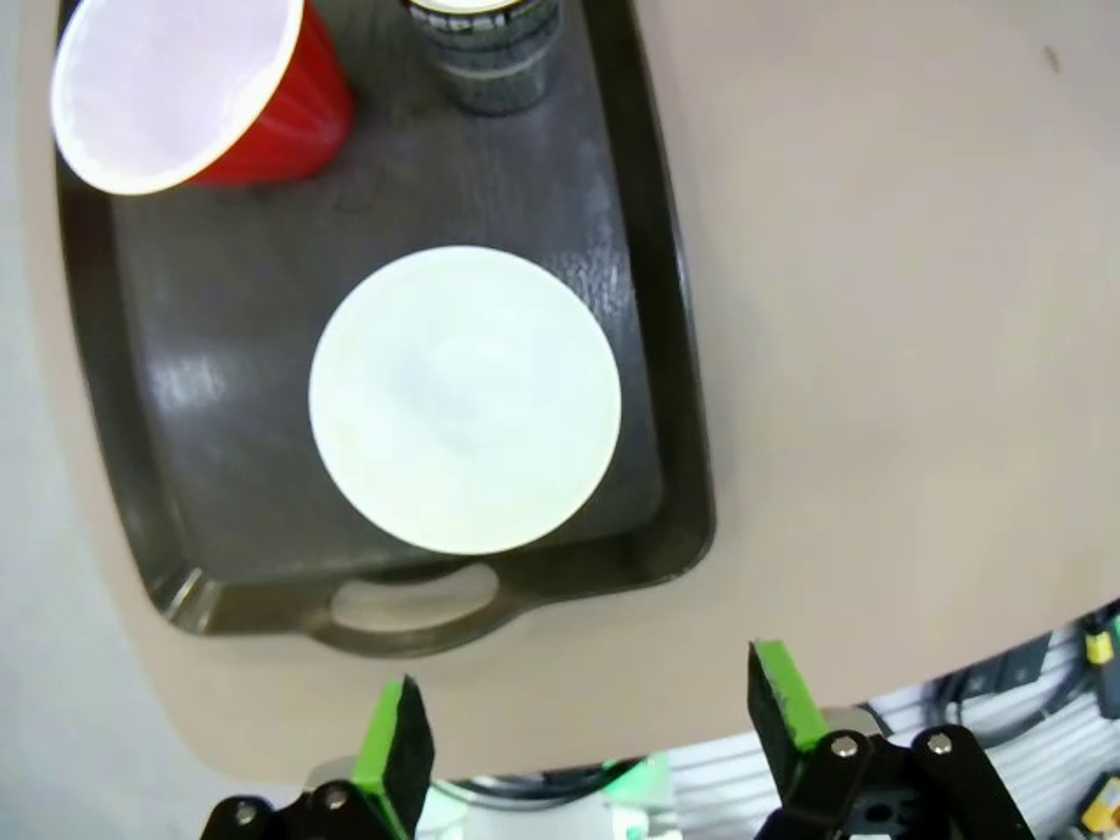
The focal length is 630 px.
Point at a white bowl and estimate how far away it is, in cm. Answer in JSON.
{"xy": [468, 394], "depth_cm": 22.7}
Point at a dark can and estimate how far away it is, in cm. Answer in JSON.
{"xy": [492, 48], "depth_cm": 16.9}
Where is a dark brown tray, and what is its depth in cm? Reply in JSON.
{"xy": [207, 289], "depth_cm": 26.4}
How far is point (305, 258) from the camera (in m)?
0.26
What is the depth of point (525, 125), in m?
0.25
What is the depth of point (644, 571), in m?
0.28
